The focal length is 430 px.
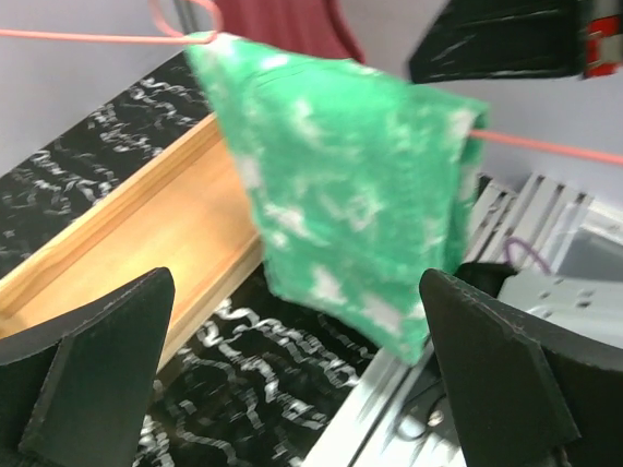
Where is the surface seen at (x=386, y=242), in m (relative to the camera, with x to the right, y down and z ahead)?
(0.056, 0.007, 0.317)

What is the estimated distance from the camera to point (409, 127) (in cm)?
24.9

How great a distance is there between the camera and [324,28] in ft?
1.442

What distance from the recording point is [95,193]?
2.286 feet

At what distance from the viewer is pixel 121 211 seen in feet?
2.082

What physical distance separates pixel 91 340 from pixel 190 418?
0.447 m

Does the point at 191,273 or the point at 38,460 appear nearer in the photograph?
the point at 38,460

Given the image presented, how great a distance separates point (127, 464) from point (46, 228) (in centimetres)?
66.9

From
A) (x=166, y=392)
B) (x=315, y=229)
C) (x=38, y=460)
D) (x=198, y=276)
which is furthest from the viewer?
(x=198, y=276)

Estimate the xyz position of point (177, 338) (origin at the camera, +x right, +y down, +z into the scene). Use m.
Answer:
(-0.165, 0.129, 0.519)

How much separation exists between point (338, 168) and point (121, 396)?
0.222m

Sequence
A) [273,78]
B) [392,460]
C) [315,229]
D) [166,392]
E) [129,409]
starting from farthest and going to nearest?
[166,392], [392,460], [315,229], [273,78], [129,409]

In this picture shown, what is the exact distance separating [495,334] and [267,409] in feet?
1.429

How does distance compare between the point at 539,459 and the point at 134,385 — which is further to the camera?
the point at 134,385

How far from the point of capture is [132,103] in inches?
32.67

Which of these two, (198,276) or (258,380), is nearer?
(258,380)

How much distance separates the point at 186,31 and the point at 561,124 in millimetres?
743

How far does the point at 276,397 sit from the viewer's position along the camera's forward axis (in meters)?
0.490

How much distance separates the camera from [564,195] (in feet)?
2.024

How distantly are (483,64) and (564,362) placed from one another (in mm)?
159

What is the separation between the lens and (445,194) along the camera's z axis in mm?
264

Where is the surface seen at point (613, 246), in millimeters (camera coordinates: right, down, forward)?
(406, 17, 571)

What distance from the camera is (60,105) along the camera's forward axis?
76.6 centimetres
